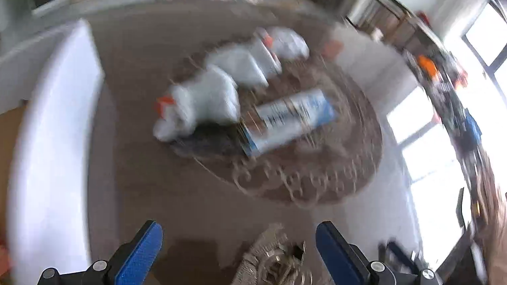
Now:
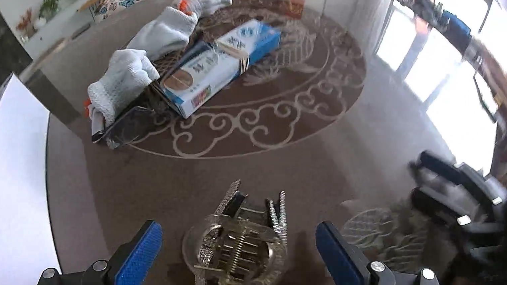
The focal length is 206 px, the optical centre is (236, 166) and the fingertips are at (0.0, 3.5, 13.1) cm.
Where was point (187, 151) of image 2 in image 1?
[243, 185]
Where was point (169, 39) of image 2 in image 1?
[252, 76]
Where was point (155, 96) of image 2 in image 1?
[233, 130]
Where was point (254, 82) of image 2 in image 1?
[304, 148]
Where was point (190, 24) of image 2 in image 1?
[273, 70]
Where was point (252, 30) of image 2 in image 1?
[318, 105]
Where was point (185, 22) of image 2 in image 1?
[270, 66]
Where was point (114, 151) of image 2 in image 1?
[177, 157]
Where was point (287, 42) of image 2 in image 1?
[335, 120]
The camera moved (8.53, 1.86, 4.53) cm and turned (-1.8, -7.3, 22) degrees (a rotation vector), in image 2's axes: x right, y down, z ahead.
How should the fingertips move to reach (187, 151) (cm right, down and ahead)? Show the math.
Match in image 1: (243, 185)
Lens distortion: small
With the camera's turn undone = (243, 185) rotated by (1.8, 7.3, -22) degrees = (274, 170)
Disparity in x = 274 − 187 = 87 px
Pixels from centre = 274 − 236 = 38 px
Depth = (focal length × move right − pixels from centre × move ahead) ÷ disparity = (206 × 8.53 − 38 × 4.53) ÷ 87 = (1757.18 − 172.14) ÷ 87 = 1585.04 ÷ 87 = 18.2 cm
Right of the camera ≈ -4.5 cm
Down from the camera ≈ -1.4 cm
Offset = (right, down, depth) − fingertips = (-4.5, -1.4, 18.2) − (0.0, 3.5, 13.1) = (-4.5, -4.9, 5.1) cm
Would the fingertips close on that exact spot? no
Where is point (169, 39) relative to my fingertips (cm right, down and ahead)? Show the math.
Match in image 1: (252, 76)
Lens distortion: too large to triangulate
Depth ≈ 19.5 cm
Right of the camera ≈ -7.7 cm
Down from the camera ≈ -14.7 cm
Offset = (right, down, depth) − fingertips = (-7.7, -14.7, 19.5) − (0.0, 3.5, 13.1) = (-7.7, -18.2, 6.4) cm
Would the fingertips close on that exact spot? no
